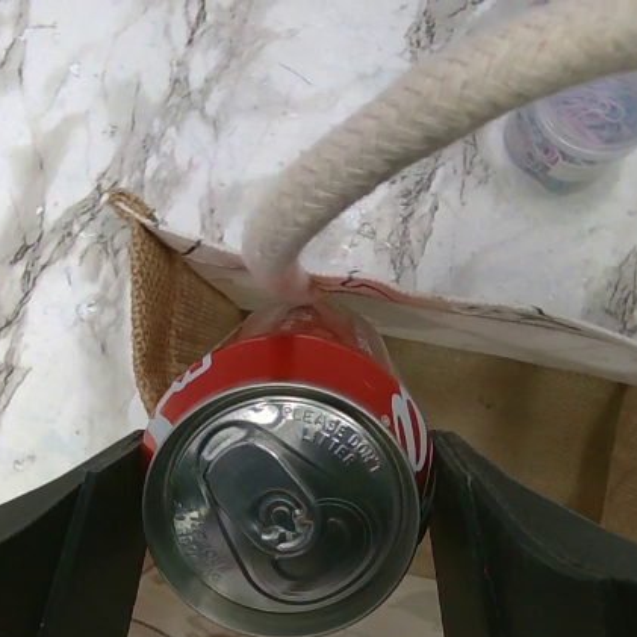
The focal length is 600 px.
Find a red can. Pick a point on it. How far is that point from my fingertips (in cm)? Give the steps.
Where the fingertips would meet: pixel (291, 445), depth ≈ 14.9 cm
Red can: pixel (289, 447), depth ≈ 11.2 cm
Ahead = object depth - fingertip depth = 11.2 - 14.9 = -3.7 cm
Right of the fingertips ≈ 0.1 cm
Down from the fingertips ≈ -0.4 cm
Straight-line distance = sqrt(ahead^2 + right^2 + down^2) = sqrt((-3.7)^2 + 0.1^2 + (-0.4)^2) = 3.7 cm
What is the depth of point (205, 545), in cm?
11.7
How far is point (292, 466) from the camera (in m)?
0.113
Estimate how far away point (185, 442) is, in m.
0.114
